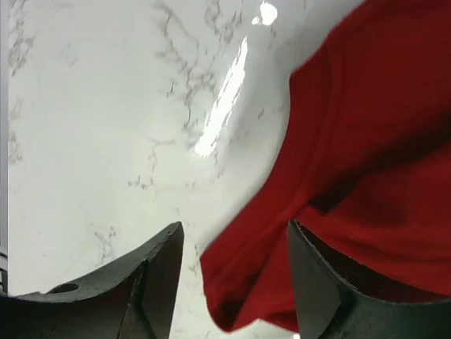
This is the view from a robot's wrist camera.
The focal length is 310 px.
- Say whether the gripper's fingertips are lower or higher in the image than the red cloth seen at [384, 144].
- The gripper's fingertips are lower in the image.
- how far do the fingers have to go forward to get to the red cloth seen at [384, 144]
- Still 4 centimeters.
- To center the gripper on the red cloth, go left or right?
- Right, as far as I can tell.
